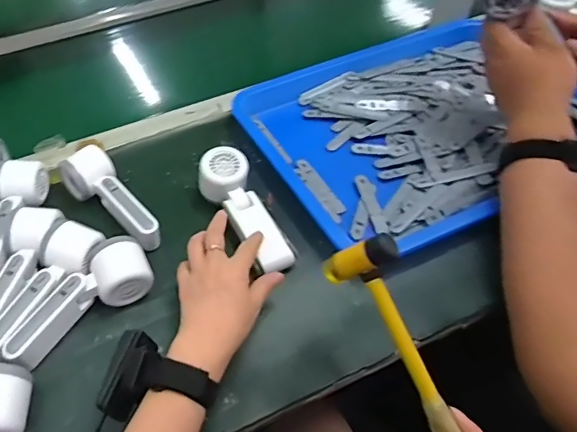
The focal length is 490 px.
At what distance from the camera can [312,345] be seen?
517 mm

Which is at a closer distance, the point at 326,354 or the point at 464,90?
the point at 326,354

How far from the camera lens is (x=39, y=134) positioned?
5.353 feet

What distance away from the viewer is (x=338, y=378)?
0.503 m

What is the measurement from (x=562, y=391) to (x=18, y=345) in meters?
0.505

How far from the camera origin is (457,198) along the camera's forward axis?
61.7 cm

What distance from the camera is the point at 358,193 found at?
0.637 metres

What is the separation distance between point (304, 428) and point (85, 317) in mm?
329

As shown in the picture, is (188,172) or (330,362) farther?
(188,172)

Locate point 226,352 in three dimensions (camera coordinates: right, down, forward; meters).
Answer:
(-0.056, 0.116, 0.423)

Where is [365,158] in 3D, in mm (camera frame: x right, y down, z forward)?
(97, -79, 679)

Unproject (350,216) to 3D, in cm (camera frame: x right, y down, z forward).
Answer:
(6.9, -0.1, 61.5)

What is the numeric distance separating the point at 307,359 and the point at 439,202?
25.0 centimetres

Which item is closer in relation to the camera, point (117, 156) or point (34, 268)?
point (34, 268)

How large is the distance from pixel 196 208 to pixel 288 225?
12.2cm

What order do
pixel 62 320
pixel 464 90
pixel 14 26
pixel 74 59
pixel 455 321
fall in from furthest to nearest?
1. pixel 74 59
2. pixel 14 26
3. pixel 464 90
4. pixel 455 321
5. pixel 62 320

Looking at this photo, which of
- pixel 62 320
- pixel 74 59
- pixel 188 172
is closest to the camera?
pixel 62 320

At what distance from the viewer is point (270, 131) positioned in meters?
0.692

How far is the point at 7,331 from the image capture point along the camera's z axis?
17.53 inches

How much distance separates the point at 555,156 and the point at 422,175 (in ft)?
0.474

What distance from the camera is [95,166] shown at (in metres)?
0.572

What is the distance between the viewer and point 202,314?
42.8 centimetres

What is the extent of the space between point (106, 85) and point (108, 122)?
14.4 cm
